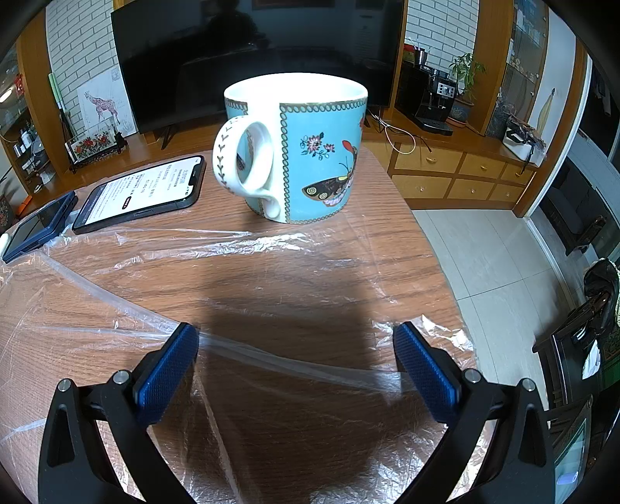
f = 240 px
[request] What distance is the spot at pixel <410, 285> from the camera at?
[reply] 12.9 cm
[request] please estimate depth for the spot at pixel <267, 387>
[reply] 9.9 cm
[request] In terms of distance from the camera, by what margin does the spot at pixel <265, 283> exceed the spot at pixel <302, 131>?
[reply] 2.9 cm
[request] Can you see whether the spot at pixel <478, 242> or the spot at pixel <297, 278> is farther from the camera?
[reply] The spot at pixel <478, 242>
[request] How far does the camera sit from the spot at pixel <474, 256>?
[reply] 114.0 cm
